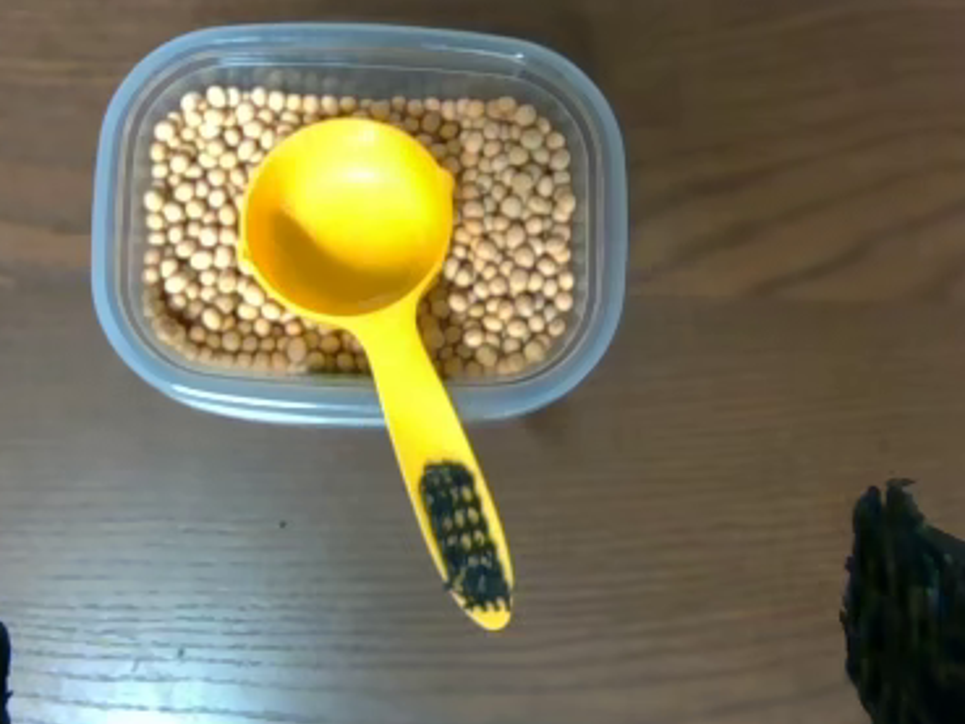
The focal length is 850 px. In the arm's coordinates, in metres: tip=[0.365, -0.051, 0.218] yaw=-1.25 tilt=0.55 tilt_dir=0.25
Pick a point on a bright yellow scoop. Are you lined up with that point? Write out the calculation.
Bright yellow scoop: at (346, 223)
Spot straight below the gripper: (367, 472)
Offset right in the image ≈ -0.008 m
Offset up in the image ≈ 0.083 m
Image right, in the arm's axes = (cos(yaw), sin(yaw)) = (cos(-1.25), sin(-1.25)) = (0.315, -0.949)
Image up, in the arm's axes = (-sin(yaw), cos(yaw)) = (0.949, 0.315)
Move = offset right * image right + offset up * image up = -0.008 * (0.315, -0.949) + 0.083 * (0.949, 0.315) = (0.076, 0.034) m
Target = tip + move = (0.365, -0.051) + (0.076, 0.034) = (0.441, -0.017) m
Distance to move = sqrt(0.076^2 + 0.034^2) = 0.083 m
Lined up (within 0.02 m)? 0.083 >= 0.02, so no
